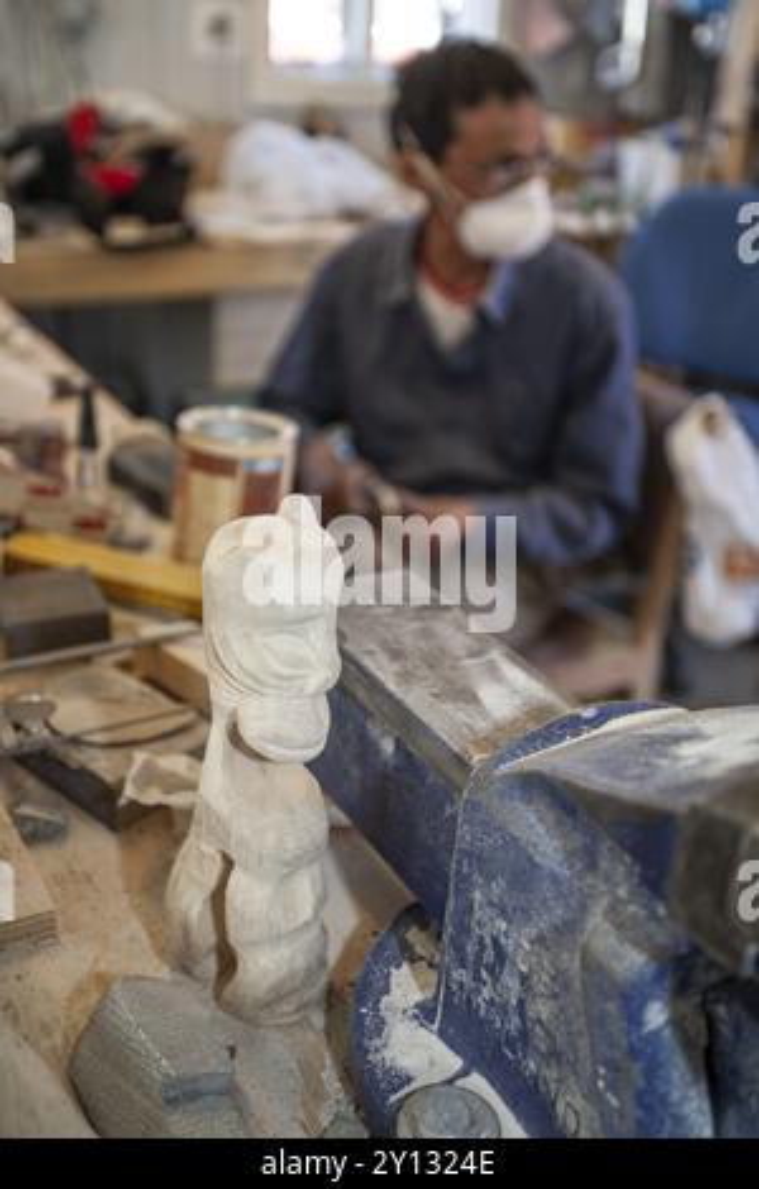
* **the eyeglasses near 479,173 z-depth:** 95.2 in.
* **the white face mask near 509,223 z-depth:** 94.3 in.
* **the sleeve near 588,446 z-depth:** 96.6 in.
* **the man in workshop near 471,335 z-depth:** 99.1 in.
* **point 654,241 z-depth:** 106.2 in.
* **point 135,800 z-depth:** 65.3 in.
